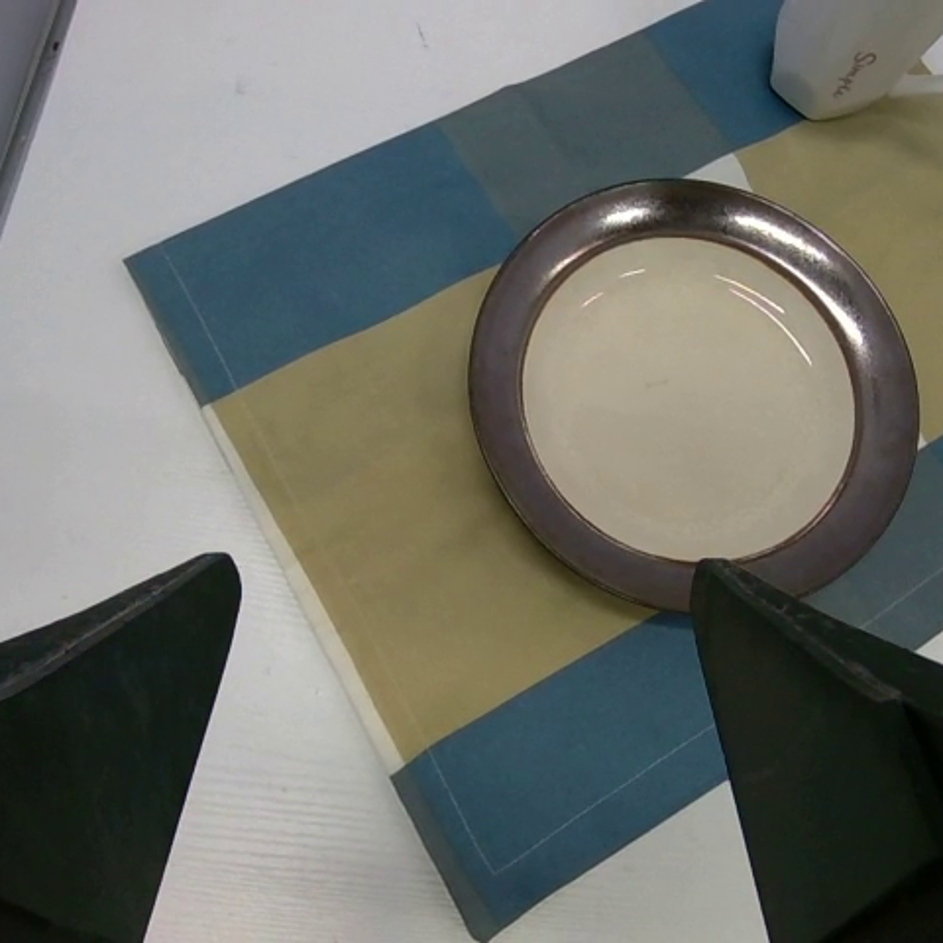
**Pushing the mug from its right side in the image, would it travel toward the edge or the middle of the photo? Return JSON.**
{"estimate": "the middle"}

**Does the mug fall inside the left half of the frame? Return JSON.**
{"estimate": "no"}

